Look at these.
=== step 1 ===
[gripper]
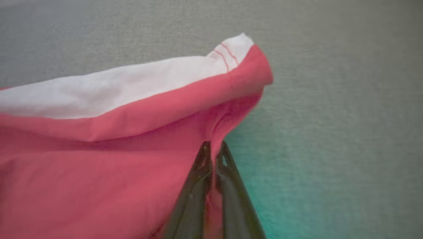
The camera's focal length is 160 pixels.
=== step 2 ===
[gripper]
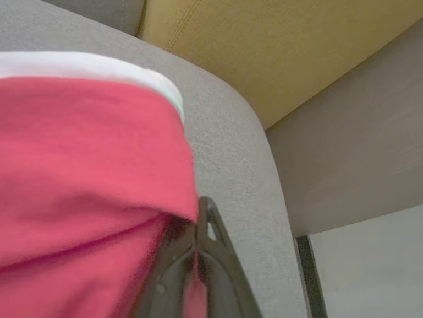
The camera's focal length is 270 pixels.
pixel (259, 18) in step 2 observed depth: 354 millimetres
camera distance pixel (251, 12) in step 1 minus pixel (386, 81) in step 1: 28 millimetres
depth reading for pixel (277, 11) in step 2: 347 millimetres
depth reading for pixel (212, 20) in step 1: 155 millimetres
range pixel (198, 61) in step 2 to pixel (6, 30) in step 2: 248 millimetres
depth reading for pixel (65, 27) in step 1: 163 millimetres
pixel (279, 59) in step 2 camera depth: 411 millimetres
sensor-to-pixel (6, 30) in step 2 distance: 200 millimetres
